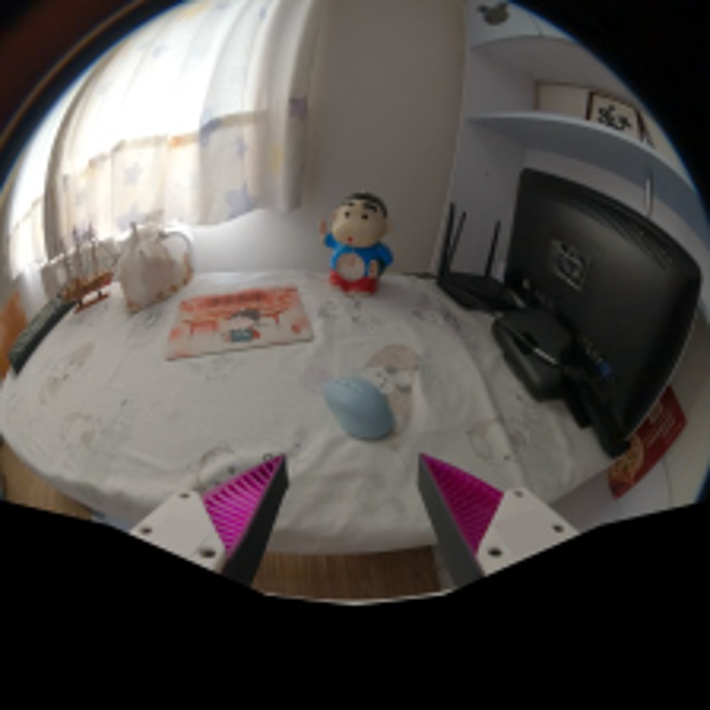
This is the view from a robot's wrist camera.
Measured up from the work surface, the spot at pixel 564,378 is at 6.6 centimeters.
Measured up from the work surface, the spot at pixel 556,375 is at 6.1 centimeters.
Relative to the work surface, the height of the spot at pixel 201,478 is 0.0 centimeters.
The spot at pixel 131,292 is 4.5 centimeters above the work surface.
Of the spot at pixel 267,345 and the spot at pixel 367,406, the spot at pixel 267,345 is lower.
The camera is 28.5 centimeters above the work surface.
